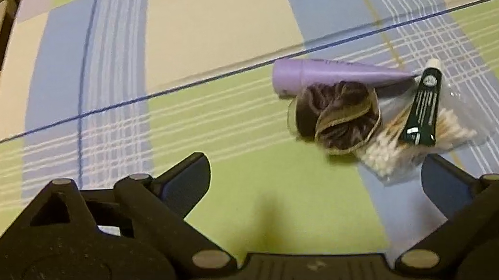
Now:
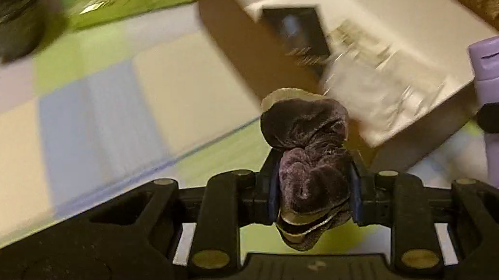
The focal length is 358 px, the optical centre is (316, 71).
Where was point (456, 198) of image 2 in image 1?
on the gripper
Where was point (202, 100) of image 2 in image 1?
out of view
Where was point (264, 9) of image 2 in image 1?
out of view
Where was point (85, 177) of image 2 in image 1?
[346, 12]
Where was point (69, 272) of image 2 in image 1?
on the gripper
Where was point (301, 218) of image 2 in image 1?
moved
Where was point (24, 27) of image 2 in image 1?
out of view
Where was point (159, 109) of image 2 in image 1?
out of view
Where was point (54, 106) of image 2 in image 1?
out of view
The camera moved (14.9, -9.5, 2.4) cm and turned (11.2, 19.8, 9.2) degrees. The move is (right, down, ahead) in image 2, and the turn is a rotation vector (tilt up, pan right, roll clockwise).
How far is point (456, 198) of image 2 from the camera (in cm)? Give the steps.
Match in image 1: it moves with the camera, so can't triangulate
Depth by eye ≈ 8.8 cm
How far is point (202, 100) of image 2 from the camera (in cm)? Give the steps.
Match in image 1: out of view, so can't triangulate
Depth by eye ≈ 40.1 cm
